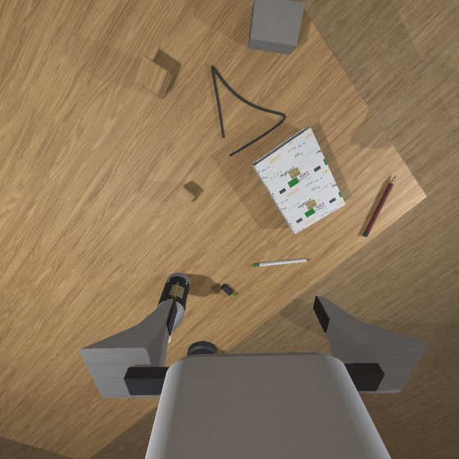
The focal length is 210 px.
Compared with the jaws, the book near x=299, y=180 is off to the right.
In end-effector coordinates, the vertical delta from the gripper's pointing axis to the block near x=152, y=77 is 18.6 cm up.
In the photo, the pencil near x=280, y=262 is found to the right of the gripper.
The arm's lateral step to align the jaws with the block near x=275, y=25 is 6.2 cm right.
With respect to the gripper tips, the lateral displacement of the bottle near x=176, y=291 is 12.6 cm left.
